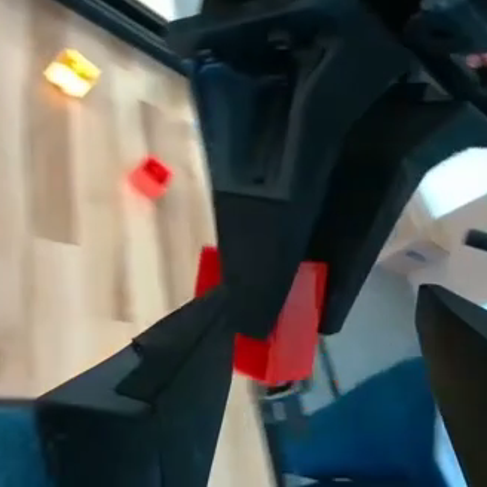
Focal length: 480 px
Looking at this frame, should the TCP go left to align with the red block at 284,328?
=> Yes
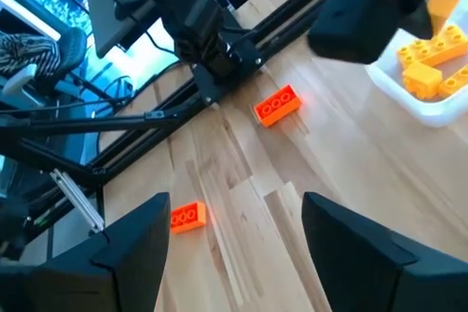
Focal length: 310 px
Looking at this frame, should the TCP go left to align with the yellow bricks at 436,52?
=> No
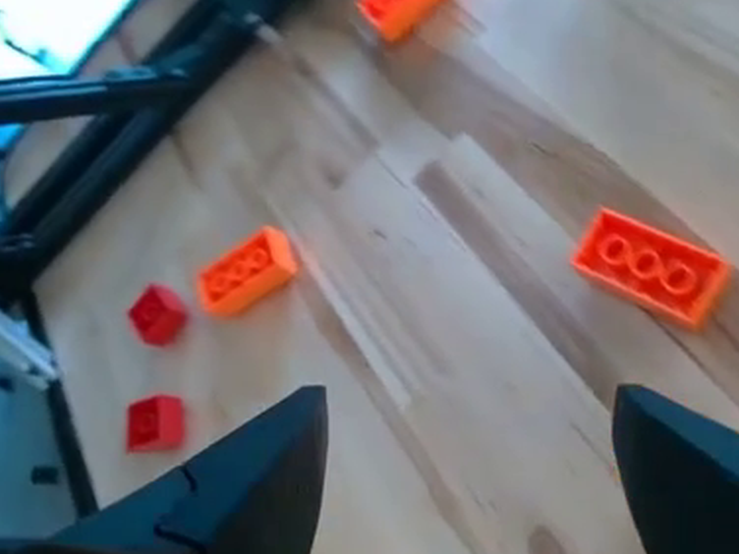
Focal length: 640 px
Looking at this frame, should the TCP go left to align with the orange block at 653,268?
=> No
